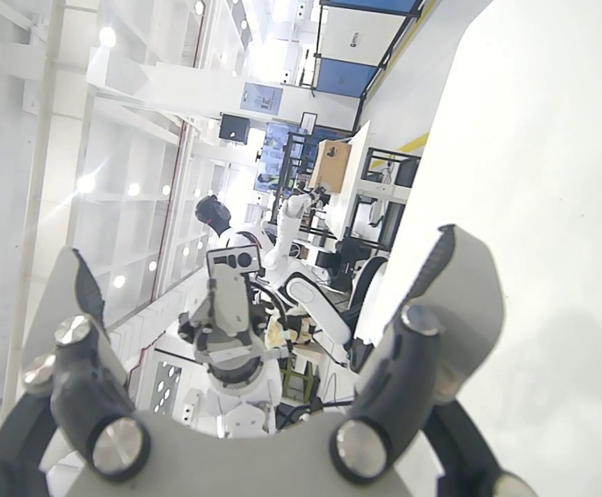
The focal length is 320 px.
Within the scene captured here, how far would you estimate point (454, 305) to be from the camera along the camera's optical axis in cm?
8.5

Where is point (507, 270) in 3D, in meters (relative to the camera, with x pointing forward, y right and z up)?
(0.311, 0.188, -0.018)

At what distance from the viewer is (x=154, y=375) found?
4390 mm

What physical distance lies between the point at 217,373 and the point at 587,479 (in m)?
0.29

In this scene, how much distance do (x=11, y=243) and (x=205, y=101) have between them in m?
2.61

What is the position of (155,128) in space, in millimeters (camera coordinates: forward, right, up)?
(4011, -2036, 1677)

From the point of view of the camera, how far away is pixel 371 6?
3.20 meters

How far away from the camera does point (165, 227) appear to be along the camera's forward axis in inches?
190.07

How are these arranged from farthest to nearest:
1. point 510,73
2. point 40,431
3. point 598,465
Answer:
point 510,73, point 598,465, point 40,431

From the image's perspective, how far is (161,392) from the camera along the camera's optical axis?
171.86 inches

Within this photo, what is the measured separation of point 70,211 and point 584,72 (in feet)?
11.76

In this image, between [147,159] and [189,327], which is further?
[147,159]

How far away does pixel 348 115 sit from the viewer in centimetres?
460.9

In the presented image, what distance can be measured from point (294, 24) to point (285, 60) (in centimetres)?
54.6

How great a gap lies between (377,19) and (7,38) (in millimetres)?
3701

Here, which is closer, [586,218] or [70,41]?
[586,218]

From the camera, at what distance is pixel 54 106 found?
263.5cm

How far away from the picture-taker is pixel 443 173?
0.49 m

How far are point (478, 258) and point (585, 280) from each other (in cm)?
20.1

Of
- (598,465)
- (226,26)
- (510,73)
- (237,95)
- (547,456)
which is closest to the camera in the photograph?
(598,465)

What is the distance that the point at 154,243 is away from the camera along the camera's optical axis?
4783 millimetres

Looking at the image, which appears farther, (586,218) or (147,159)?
(147,159)

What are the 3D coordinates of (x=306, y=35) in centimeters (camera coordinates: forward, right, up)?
(481.7, 7.3, 347.5)
